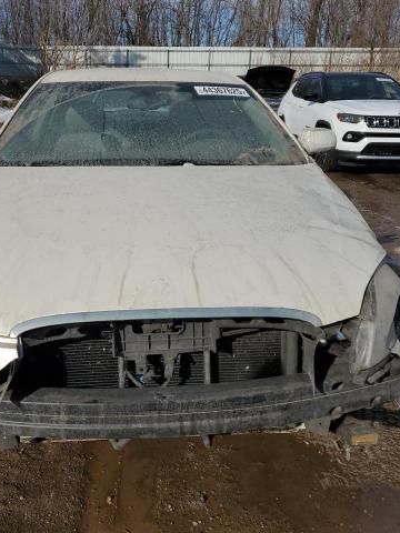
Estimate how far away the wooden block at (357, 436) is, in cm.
184.8
